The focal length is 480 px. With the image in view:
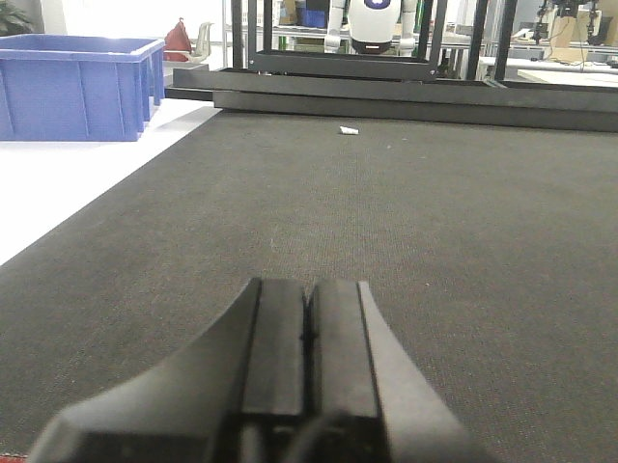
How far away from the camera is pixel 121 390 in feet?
0.252

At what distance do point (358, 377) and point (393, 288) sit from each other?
1.059 ft

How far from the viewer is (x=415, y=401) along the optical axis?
75mm

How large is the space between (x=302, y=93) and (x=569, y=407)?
831 millimetres

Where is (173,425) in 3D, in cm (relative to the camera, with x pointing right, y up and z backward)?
(-1.7, -2.9, -6.4)

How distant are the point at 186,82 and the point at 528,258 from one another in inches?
31.93

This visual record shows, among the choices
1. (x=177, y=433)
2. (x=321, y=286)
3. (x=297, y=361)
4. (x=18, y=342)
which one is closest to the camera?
(x=177, y=433)

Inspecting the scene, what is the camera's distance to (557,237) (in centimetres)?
50.5

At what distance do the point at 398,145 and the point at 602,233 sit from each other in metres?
0.369

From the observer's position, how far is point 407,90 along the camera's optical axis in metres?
1.002

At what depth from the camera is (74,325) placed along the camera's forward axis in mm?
336

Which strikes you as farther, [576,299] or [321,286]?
[576,299]

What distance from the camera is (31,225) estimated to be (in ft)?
1.807

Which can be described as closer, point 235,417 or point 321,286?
point 235,417

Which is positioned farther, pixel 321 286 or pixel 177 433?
pixel 321 286

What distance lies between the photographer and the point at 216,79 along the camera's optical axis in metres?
1.026

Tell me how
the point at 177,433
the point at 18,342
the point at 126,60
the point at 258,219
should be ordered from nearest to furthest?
1. the point at 177,433
2. the point at 18,342
3. the point at 258,219
4. the point at 126,60

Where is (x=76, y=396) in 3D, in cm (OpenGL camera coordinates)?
(-12.6, -10.7, -27.5)

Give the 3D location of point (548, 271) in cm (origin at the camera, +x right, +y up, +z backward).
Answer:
(22.8, -5.5, -43.4)

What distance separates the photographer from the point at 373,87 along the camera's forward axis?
3.295 feet

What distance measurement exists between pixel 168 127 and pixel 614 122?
92.7 centimetres

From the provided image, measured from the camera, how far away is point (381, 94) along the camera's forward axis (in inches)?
39.42

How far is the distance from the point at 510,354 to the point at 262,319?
28.3 centimetres
